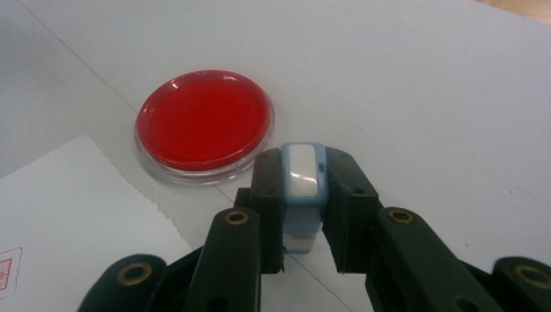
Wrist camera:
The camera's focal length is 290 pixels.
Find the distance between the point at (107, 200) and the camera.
The point at (107, 200) sits about 14.8 cm away.
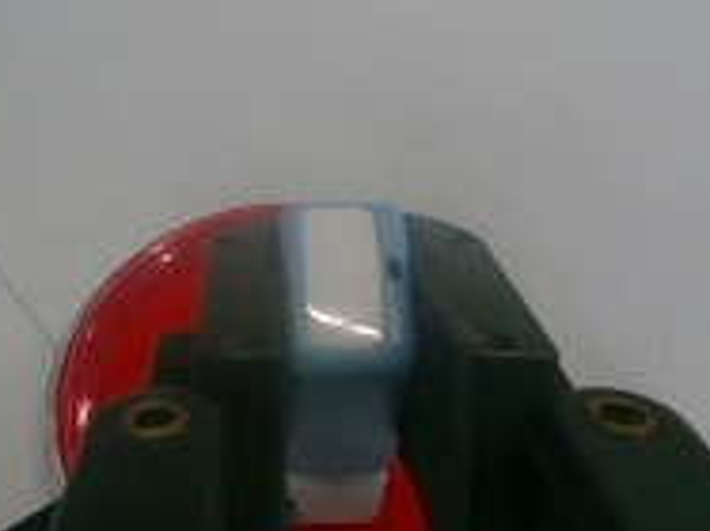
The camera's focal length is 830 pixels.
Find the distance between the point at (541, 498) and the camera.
The point at (541, 498) sits about 7.8 cm away.
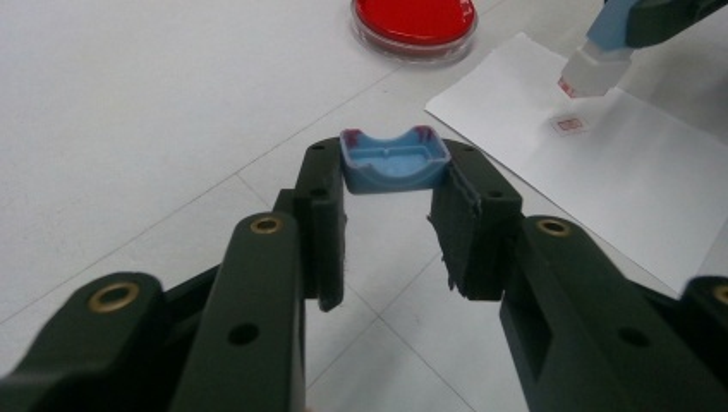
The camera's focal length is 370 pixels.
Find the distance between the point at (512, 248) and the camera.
The point at (512, 248) sits about 8.1 cm away.
